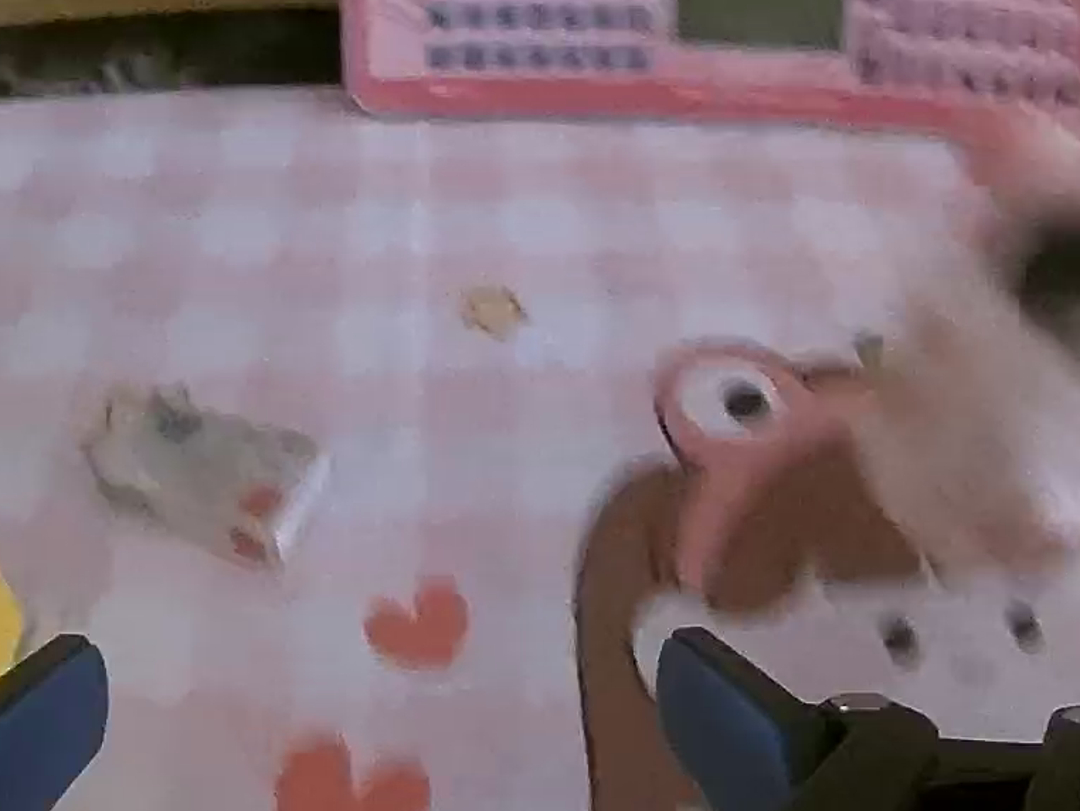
**If you pull the small crumpled packet @ (209, 472) toward the centre of the photo, on which side of it are you, right or left?
(a) right
(b) left**
a

**To move the small crumpled packet @ (209, 472) farther from the frame's centre, would a left or right pan of the camera help?
(a) left
(b) right**
b

